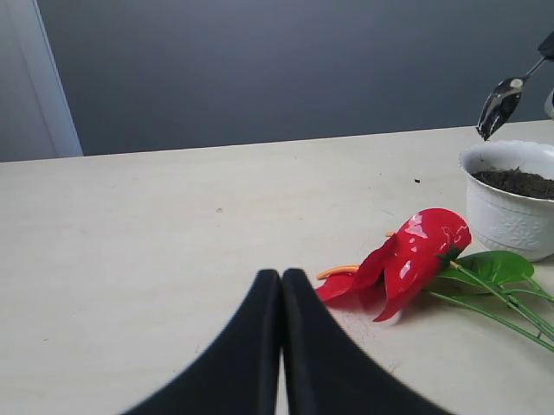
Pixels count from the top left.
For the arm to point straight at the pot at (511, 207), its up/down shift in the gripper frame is 8.6 cm down.
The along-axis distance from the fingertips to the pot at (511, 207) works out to 26.8 cm.
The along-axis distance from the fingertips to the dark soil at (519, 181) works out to 32.9 cm.
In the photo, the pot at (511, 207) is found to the right of the gripper.
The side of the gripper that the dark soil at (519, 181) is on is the right.
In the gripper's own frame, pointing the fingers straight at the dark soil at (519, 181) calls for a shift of 25.7 cm to the right and 8.2 cm down.
